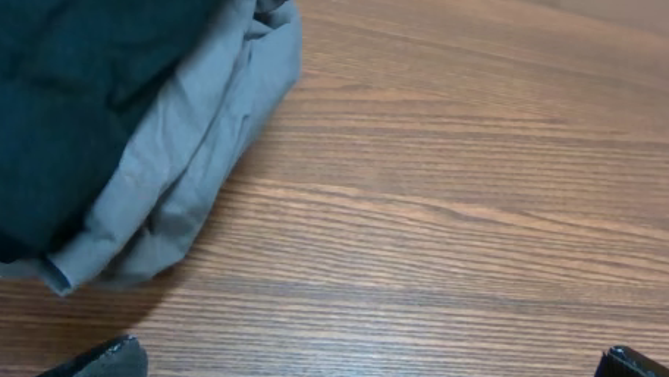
Next, the distance between the point at x=426, y=348 and the point at x=650, y=198. Measure in centimetres. Number only. 26.1
Please identify which of the point at x=156, y=216 and the point at x=546, y=299 is nearest the camera. point at x=156, y=216
depth of the point at x=650, y=198
Measure in centimetres. Number only. 37.2
